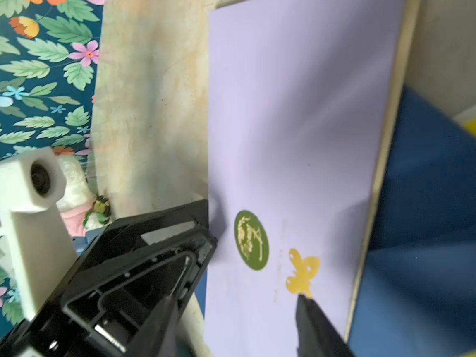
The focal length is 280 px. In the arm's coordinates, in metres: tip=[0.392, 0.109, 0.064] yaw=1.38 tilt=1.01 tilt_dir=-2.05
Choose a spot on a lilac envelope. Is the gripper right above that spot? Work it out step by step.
Lilac envelope: at (299, 108)
Going straight down, the gripper lands at: (325, 265)
Error right in the picture ≈ -0.017 m
Error up in the picture ≈ 0.063 m
Picture right, in the arm's axes = (cos(yaw), sin(yaw)) = (cos(1.38), sin(1.38)) = (0.190, 0.982)
Picture up, in the arm's axes = (-sin(yaw), cos(yaw)) = (-0.982, 0.190)
Move = error right × picture right + error up × picture up = -0.017 × (0.190, 0.982) + 0.063 × (-0.982, 0.190) = (-0.065, -0.005) m
Target = tip + move = (0.392, 0.109) + (-0.065, -0.005) = (0.327, 0.104) m
Distance to move = √((-0.065)² + (-0.005)²) = 0.065 m
Lined up (within 0.02 m)? 0.065 ≥ 0.02, so no
